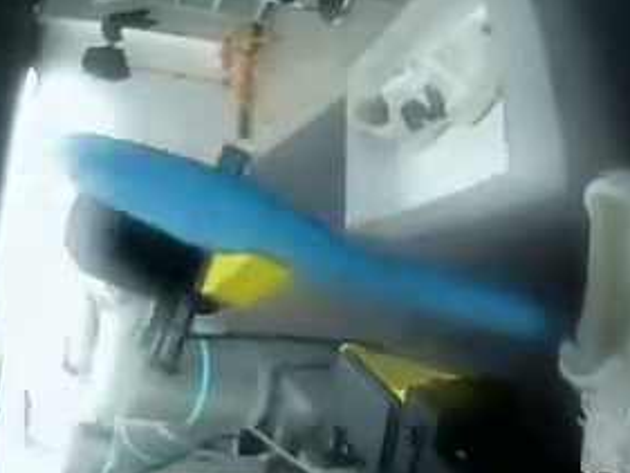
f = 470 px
Identify whichever of the point at (x=21, y=101) and the point at (x=480, y=131) lies farther from the camera. Return JSON.
=> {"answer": "point at (x=21, y=101)"}
How far does the point at (x=548, y=93) lie from the point of view of this shot? (Unit: cm) Return JSON.
=> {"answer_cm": 48.0}
Guess how far the point at (x=501, y=225) is from the lens. (Unit: cm) Return JSON.
=> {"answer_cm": 56.9}
From the point at (x=21, y=101), how far is the point at (x=249, y=59)? (Unit: cm) Return JSON.
=> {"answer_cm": 247.1}
Tell me the depth offset from the point at (x=552, y=101) to the point at (x=249, y=59). (Unit: cm) Return JSON.
=> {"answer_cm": 423.7}
Measure how far the point at (x=480, y=131) and the point at (x=552, y=101) are from each other. (Unit: cm) Return JSON.
=> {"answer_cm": 14.2}
